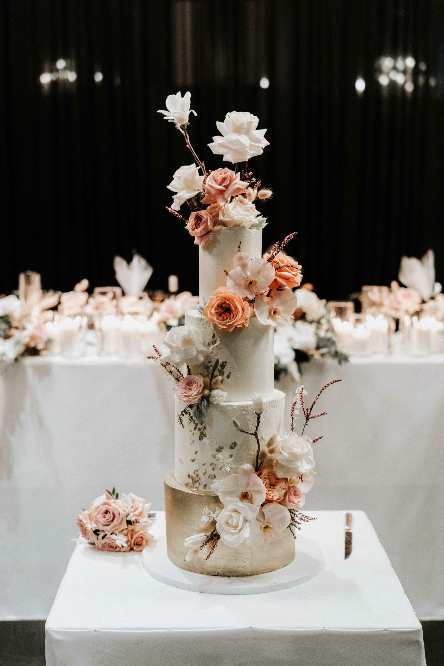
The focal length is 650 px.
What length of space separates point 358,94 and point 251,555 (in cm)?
520

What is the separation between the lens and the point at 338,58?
5.79 meters

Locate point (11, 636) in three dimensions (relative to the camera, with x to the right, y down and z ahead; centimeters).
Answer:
(-89, 128, 273)

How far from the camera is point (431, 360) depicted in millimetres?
2891

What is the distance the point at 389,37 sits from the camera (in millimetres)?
5750

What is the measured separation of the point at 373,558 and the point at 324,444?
1.22 meters

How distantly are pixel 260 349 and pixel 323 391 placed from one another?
4.78 ft

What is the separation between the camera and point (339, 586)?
59.9 inches

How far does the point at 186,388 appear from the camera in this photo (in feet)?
4.97

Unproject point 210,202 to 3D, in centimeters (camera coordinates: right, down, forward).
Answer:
(-3, -31, 151)

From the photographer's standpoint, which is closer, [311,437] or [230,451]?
[230,451]

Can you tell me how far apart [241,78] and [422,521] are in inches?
171

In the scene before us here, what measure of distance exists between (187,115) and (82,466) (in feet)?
6.03

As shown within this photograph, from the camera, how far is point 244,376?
5.15ft

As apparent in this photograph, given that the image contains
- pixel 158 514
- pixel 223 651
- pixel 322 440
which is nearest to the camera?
pixel 223 651

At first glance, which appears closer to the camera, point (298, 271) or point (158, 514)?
point (298, 271)

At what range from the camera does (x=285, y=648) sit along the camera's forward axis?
1.33 metres

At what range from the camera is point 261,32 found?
18.9 feet

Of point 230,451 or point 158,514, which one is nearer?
point 230,451

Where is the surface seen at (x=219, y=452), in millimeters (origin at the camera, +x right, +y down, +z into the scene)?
(-6, 287, 1555)

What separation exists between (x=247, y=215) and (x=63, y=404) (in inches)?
65.4

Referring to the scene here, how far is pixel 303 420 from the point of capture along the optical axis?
2.85 m

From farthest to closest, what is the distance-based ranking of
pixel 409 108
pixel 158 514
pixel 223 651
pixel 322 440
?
pixel 409 108, pixel 322 440, pixel 158 514, pixel 223 651
